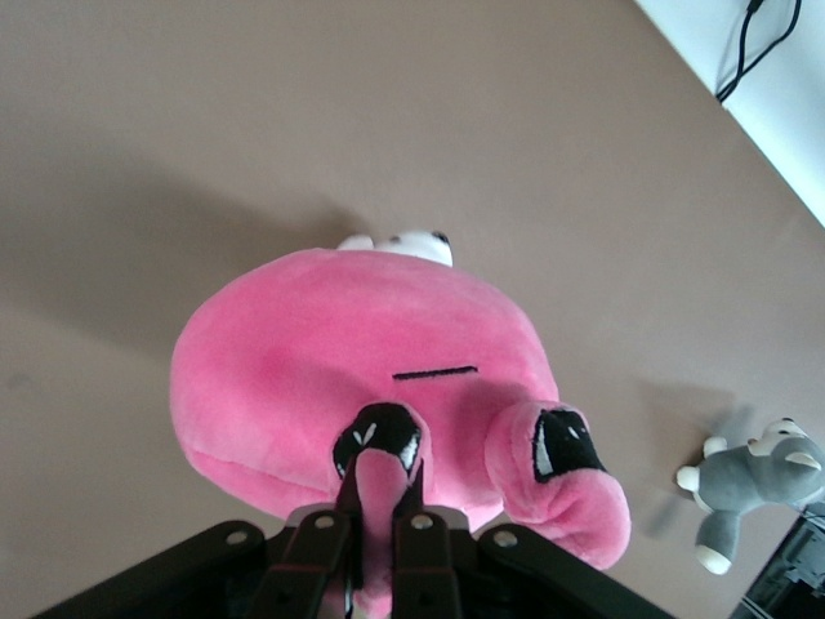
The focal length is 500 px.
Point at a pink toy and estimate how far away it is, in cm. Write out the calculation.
Pixel: (333, 355)
Edges: (263, 510), (544, 355)
Size in pixels = √((544 - 263)² + (510 - 355)²) = 321 px
Real size ≈ 12.6 cm
Distance from the camera = focal length × real size / size in pixels = 500 × 12.6 / 321 = 19.6 cm
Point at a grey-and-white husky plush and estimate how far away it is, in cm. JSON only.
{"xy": [775, 470], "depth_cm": 74.4}
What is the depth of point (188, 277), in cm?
48.6
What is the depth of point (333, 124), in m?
0.49
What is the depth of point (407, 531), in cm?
11.4
